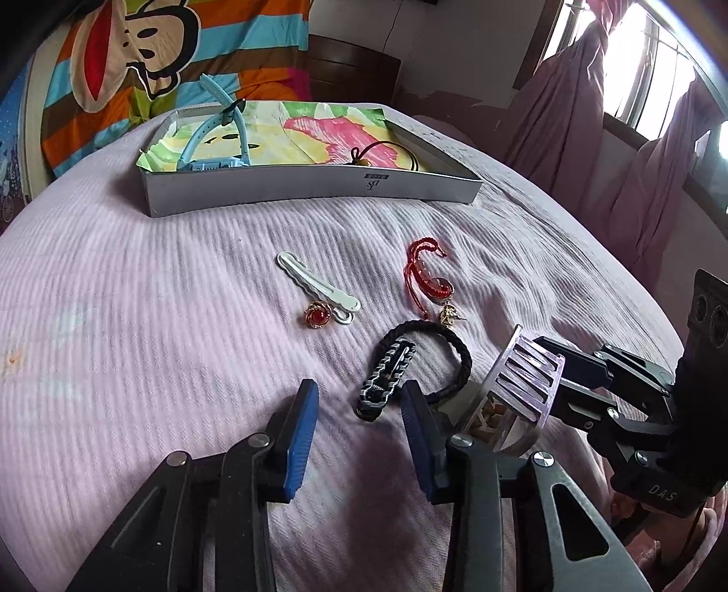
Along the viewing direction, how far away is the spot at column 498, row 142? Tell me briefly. Roughly 93.1 centimetres from the viewpoint.
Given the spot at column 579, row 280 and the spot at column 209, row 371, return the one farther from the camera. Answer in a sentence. The spot at column 579, row 280 is farther.
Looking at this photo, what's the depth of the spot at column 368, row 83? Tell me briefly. Roughly 126.8 centimetres.
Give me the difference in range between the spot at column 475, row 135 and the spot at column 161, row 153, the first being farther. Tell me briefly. Roughly 84.6 centimetres.
